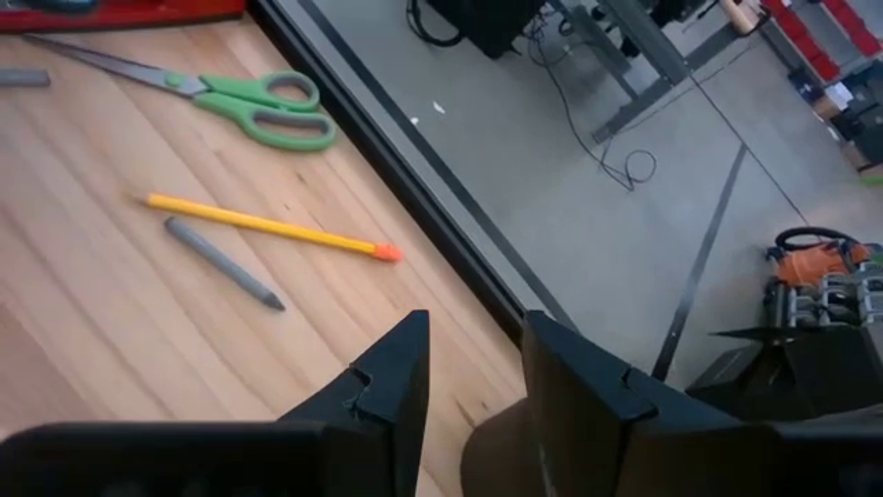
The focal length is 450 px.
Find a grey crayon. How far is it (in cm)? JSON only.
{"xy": [175, 227], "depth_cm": 27.2}
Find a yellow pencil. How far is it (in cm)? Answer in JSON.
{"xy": [381, 250], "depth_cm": 34.4}
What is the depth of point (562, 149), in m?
2.272
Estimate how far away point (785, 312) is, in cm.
252.6
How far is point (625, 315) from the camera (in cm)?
195.8
